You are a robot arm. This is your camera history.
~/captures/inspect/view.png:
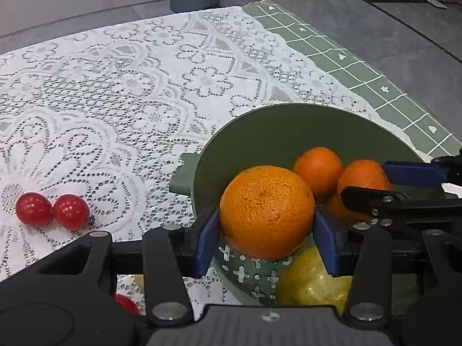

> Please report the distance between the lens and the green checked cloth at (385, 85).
Depth: 516 mm.
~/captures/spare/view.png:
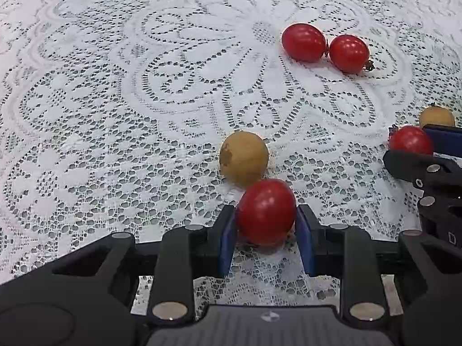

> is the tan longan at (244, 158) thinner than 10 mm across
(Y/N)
N
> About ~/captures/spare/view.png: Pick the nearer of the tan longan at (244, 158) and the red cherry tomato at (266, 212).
The red cherry tomato is closest.
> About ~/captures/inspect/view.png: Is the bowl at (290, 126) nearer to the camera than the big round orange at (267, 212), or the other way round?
The big round orange is in front.
